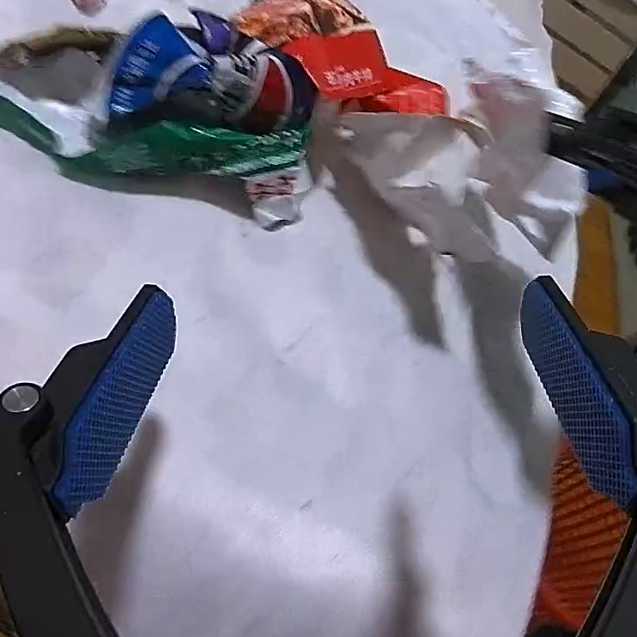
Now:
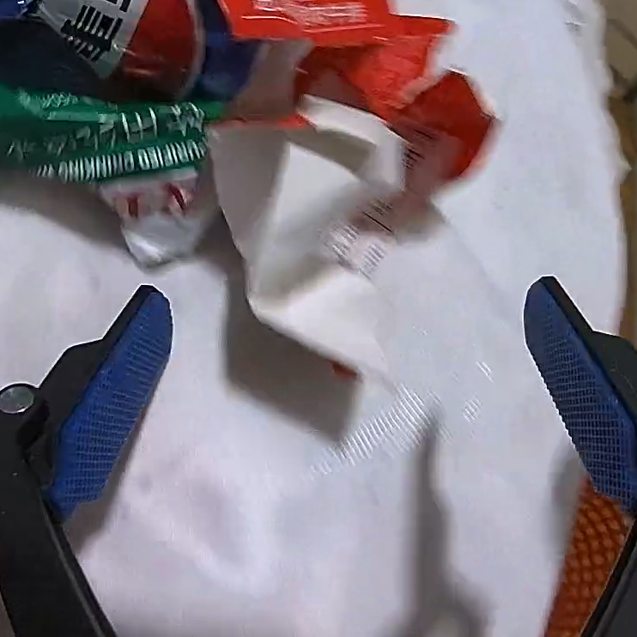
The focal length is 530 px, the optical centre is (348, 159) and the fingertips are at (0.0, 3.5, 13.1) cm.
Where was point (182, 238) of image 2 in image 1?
[291, 208]
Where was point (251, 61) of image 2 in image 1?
[313, 106]
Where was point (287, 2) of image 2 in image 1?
[344, 78]
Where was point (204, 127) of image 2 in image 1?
[302, 143]
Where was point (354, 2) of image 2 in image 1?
[366, 68]
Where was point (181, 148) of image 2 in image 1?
[291, 154]
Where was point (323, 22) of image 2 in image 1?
[351, 83]
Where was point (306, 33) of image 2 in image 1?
[345, 92]
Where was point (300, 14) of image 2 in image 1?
[341, 80]
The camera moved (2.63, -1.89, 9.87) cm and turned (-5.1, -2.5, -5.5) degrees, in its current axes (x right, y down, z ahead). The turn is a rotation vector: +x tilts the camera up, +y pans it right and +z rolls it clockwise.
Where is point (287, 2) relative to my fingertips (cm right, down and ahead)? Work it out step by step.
Match in image 1: (344, 78)
Lens distortion: small
With the camera's turn undone = (344, 78) rotated by (5.1, 2.5, 5.5) degrees = (377, 30)
Disparity in x = 377 - 287 = 90 px
Pixels from centre = 377 - 348 = 29 px
Depth = (focal length · move right - pixels from centre · move ahead) / disparity = (530 · 2.63 - 29 · 9.87) / 90 = (1393.9 - 286.23) / 90 = 1107.67 / 90 = 12.3 cm
Right of the camera = (x - centre x) · depth / focal length = (287 - 348) · 12.3 / 530 = -1.4 cm
Down from the camera = (y - centre y) · depth / focal length = (2 - 159) · 12.3 / 530 = -3.6 cm
From the fingertips = (right, down, depth) - fingertips = (-1.4, -3.6, 12.3) - (0.0, 3.5, 13.1) = (-1.4, -7.1, -0.8) cm
Would closing now pinch that exact spot? no
